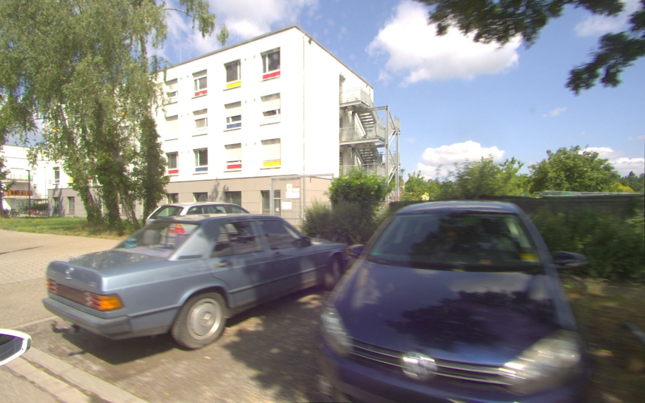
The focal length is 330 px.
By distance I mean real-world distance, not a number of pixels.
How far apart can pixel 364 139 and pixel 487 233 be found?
21.7 m

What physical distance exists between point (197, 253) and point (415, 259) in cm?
257

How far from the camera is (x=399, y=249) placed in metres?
4.06

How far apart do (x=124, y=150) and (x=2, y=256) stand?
5611 mm

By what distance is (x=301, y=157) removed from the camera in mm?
21134

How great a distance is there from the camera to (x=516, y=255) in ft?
11.3

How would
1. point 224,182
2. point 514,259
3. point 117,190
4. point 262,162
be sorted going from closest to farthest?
point 514,259, point 117,190, point 262,162, point 224,182

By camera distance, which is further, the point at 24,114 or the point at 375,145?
the point at 375,145

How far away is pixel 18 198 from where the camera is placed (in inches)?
2392

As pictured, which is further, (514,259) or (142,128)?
(142,128)

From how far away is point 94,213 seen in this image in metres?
16.7

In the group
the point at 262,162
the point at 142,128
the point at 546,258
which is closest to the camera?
the point at 546,258

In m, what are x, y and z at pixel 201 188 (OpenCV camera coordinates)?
(-9.17, -1.42, 24.97)

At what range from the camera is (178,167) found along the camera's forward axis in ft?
87.7

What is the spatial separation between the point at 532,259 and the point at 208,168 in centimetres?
2448

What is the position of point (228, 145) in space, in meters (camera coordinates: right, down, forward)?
(-6.82, -4.29, 23.81)

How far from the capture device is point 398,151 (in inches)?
1076

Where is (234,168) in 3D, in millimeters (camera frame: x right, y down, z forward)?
(-6265, -2662, 23522)

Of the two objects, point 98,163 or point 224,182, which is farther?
point 224,182

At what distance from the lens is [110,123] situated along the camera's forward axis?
11.4 meters

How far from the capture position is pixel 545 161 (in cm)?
1994

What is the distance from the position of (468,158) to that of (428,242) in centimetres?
490

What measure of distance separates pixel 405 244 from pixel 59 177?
149 feet
